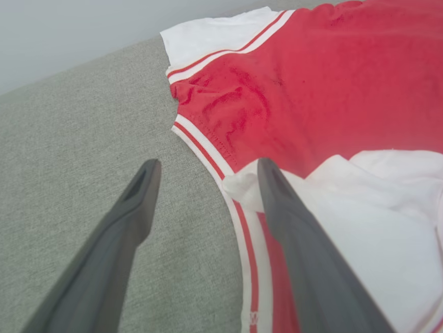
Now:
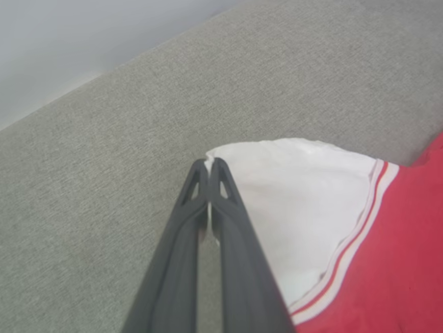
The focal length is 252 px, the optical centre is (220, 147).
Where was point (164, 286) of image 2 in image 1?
on the gripper
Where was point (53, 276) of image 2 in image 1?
[91, 115]
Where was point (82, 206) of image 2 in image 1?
[125, 81]
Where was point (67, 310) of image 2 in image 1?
[92, 132]
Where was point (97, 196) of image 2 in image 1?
[137, 76]
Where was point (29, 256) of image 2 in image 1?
[80, 105]
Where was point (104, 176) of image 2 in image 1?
[145, 67]
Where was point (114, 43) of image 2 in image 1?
hidden
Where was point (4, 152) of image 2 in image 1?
[87, 61]
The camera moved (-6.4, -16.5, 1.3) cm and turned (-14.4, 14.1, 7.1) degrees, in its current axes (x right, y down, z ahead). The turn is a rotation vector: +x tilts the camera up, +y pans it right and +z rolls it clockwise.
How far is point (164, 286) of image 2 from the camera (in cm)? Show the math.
Match in image 1: it moves with the camera, so can't triangulate
Estimated depth: about 5.7 cm
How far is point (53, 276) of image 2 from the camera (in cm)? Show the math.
Match in image 1: (91, 115)
Lens distortion: too large to triangulate
Estimated depth: about 18.2 cm
